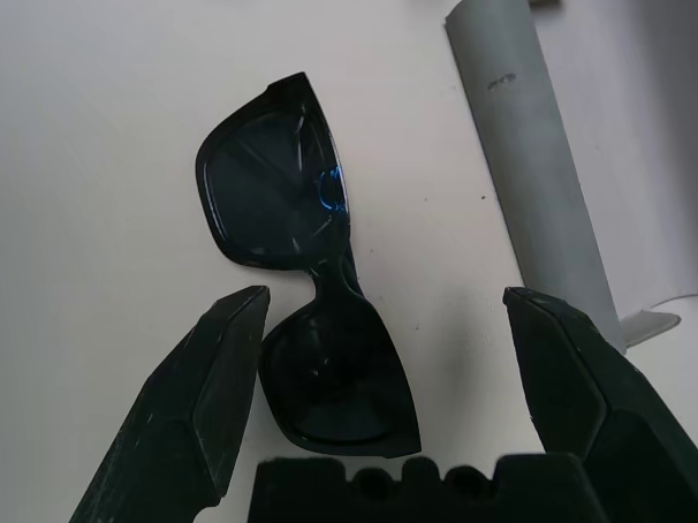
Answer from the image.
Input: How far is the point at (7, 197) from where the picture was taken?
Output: 14.4 cm
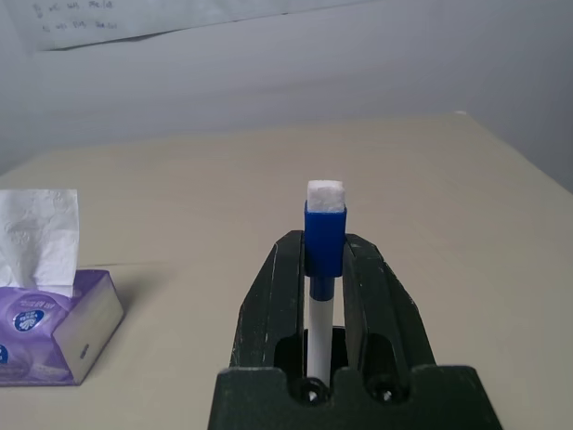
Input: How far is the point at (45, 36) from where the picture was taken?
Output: 129.5 cm
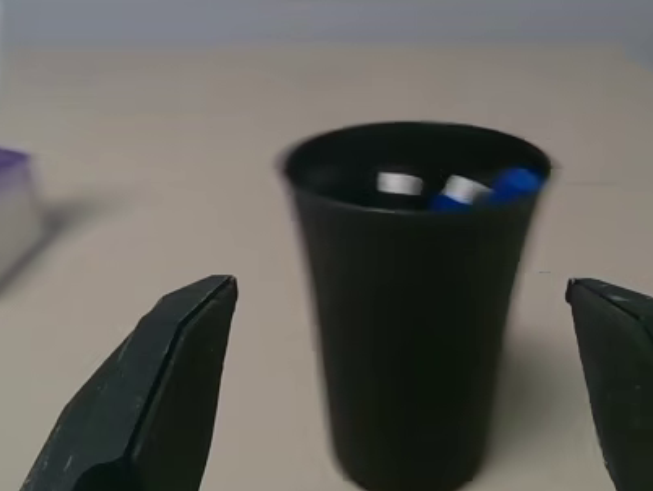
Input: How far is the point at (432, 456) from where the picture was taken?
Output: 21.4 cm
